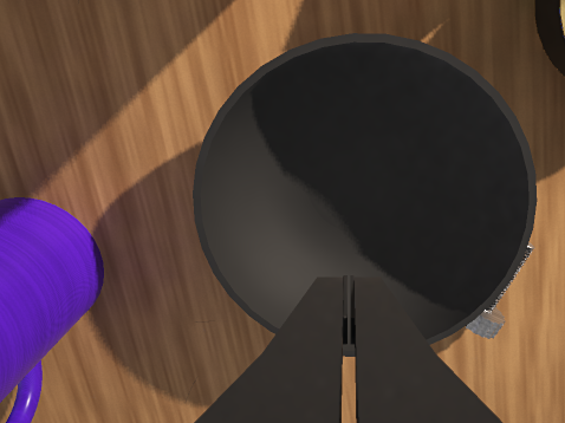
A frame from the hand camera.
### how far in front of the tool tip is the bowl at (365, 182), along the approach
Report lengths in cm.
10.0 cm.

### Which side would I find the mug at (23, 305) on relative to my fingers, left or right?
Left.

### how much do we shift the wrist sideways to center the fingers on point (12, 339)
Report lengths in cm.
Left 12.3 cm.

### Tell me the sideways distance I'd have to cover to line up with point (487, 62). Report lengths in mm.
Right 61 mm.

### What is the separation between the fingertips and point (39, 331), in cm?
14.2 cm.

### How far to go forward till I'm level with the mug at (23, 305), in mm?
50 mm.

